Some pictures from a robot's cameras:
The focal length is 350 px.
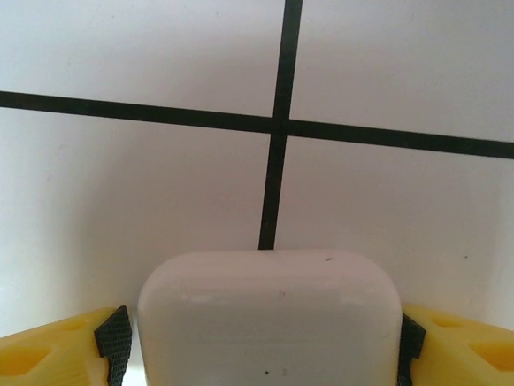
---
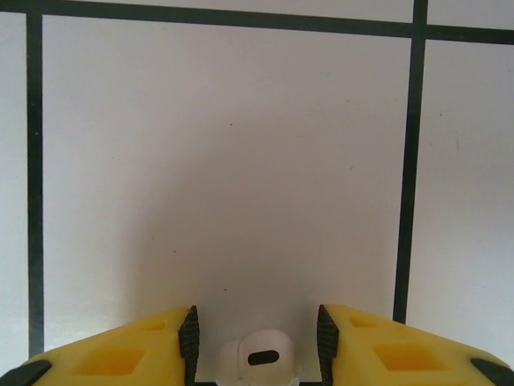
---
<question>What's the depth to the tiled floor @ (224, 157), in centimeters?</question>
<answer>about 9.2 cm</answer>
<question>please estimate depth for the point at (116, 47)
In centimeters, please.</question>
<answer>about 8.8 cm</answer>
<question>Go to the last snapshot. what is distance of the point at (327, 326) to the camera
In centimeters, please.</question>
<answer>about 8.3 cm</answer>
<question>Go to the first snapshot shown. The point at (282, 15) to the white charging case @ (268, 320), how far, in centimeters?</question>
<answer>about 6.7 cm</answer>
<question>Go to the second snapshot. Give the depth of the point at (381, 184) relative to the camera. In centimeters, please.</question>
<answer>about 9.6 cm</answer>
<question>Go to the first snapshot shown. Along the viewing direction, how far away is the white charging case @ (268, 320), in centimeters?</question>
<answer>about 7.3 cm</answer>
